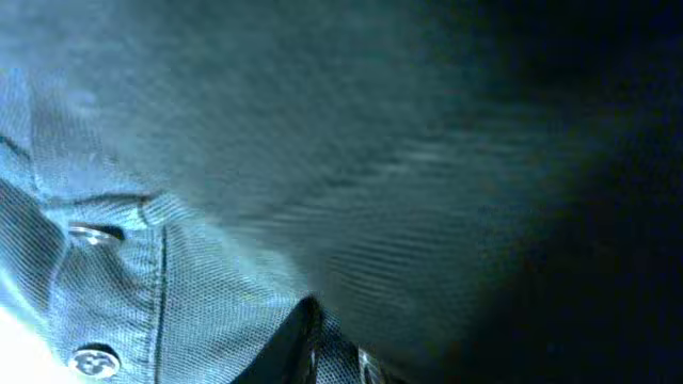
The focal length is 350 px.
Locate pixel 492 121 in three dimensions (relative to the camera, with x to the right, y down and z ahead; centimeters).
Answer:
(3.6, -1.6, 8.1)

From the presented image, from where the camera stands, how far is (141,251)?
0.343 ft

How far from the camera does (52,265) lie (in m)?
0.11

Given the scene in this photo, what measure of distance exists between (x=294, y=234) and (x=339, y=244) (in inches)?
0.52

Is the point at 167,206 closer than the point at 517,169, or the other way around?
the point at 517,169

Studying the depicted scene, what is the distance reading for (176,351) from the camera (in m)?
0.11

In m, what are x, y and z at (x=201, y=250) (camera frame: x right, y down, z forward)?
(-0.042, 0.018, 0.105)

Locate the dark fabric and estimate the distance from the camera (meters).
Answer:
(374, 160), 0.087 meters

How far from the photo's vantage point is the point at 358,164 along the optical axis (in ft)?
0.29

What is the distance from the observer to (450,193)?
0.09 metres

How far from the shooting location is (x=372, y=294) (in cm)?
9.2

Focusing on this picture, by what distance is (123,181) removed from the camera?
0.344ft

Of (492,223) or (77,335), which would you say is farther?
(77,335)

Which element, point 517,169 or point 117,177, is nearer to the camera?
point 517,169

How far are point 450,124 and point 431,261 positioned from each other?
35 millimetres

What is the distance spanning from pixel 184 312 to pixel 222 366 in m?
0.02

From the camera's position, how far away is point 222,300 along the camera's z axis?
0.345ft
